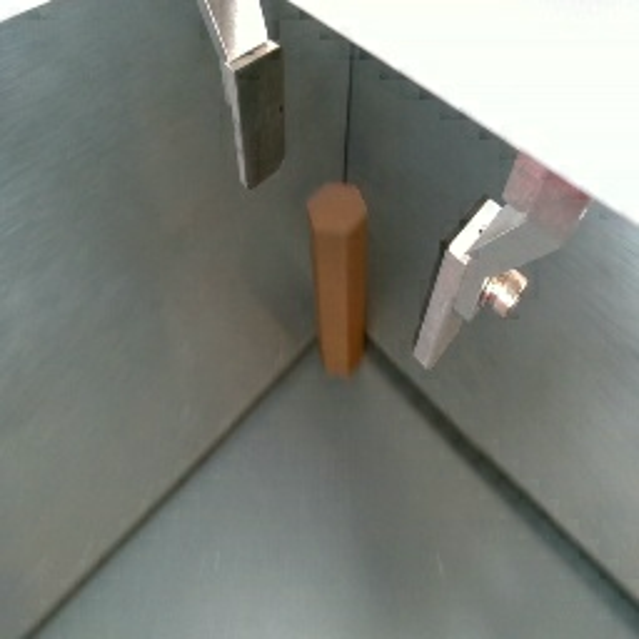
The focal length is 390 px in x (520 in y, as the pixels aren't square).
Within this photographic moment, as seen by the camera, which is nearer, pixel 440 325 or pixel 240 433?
pixel 440 325

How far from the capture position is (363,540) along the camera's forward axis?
22.3cm

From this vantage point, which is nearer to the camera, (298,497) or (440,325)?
(440,325)

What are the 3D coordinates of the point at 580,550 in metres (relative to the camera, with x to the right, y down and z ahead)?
(0.145, 0.092, 0.208)

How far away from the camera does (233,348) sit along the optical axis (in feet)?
0.83

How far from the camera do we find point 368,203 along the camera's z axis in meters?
0.28

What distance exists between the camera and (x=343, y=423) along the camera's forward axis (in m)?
0.26

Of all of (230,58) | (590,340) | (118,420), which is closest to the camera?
(230,58)

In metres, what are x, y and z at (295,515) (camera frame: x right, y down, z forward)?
(-0.010, 0.086, 0.233)

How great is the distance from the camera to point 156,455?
234mm

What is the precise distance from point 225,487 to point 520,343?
0.613 feet

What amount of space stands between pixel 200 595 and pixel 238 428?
0.08m

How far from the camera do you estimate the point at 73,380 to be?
214 mm

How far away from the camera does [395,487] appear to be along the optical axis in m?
0.24

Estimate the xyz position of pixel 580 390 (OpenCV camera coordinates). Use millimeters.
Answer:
(142, 27, 205)

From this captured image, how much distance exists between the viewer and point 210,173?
0.811 feet

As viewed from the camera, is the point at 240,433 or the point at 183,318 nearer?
the point at 183,318

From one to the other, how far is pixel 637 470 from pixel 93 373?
0.29 meters

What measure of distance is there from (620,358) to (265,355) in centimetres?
19.9

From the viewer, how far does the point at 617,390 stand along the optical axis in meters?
0.20

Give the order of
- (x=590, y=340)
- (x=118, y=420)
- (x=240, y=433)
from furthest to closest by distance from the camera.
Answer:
(x=240, y=433), (x=118, y=420), (x=590, y=340)

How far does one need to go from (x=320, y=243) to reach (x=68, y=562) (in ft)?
0.63

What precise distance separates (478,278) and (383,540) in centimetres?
16.0
